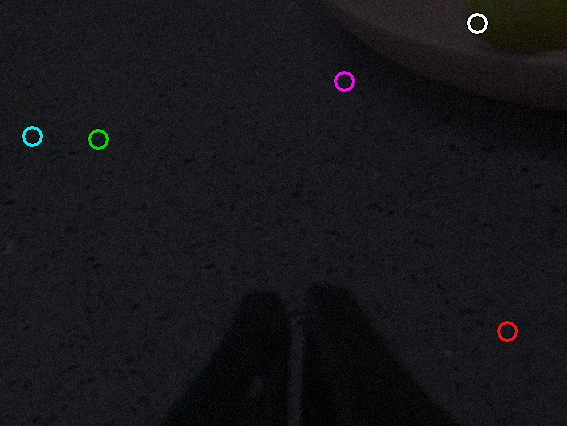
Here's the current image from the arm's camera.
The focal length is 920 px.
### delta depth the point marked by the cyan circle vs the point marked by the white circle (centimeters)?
6.5 cm.

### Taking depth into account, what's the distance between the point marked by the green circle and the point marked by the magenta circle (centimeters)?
6.9 cm.

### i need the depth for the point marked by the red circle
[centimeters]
17.3 cm.

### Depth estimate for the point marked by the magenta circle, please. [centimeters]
25.1 cm.

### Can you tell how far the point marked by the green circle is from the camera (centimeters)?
25.0 cm.

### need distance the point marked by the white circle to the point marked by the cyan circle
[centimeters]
13.0 cm.

